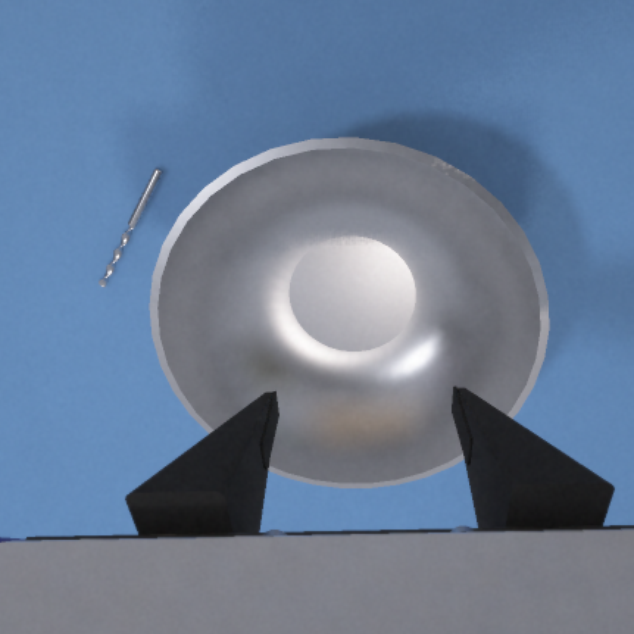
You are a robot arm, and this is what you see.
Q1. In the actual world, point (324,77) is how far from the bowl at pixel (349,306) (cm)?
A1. About 9.3cm

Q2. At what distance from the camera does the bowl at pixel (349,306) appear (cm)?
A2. About 21.5cm

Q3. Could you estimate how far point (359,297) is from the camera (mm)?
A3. About 213mm

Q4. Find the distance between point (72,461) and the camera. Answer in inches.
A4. About 11.3in

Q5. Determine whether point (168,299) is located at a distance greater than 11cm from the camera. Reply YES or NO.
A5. YES

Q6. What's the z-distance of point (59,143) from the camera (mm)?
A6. About 202mm

